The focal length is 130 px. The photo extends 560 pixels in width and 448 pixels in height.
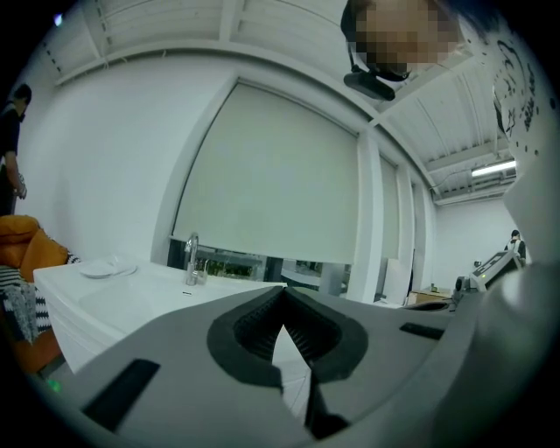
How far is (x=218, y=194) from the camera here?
31.87 inches

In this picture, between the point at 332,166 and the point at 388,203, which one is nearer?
the point at 332,166

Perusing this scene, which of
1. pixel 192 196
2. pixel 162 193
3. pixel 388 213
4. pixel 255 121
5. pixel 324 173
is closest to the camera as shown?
pixel 162 193

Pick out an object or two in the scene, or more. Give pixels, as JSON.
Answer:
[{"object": "white counter", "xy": [114, 293]}]

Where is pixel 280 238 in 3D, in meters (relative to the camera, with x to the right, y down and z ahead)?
(-0.015, 0.107, 0.955)

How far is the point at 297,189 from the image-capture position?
1.027 m

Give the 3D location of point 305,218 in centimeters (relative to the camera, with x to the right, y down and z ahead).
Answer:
(18.6, -4.4, 104.3)

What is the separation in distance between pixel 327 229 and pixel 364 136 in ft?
4.457

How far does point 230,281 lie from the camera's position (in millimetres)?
647

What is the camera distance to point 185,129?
1.934ft

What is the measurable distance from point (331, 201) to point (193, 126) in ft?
3.925

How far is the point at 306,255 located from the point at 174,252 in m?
0.949

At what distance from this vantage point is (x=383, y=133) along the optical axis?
4.619ft

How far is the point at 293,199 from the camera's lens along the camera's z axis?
3.313ft

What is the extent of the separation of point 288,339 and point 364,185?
5.058ft

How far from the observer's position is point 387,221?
154.4 centimetres

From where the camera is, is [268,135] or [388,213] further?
[388,213]

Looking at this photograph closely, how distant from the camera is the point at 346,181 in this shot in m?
1.255
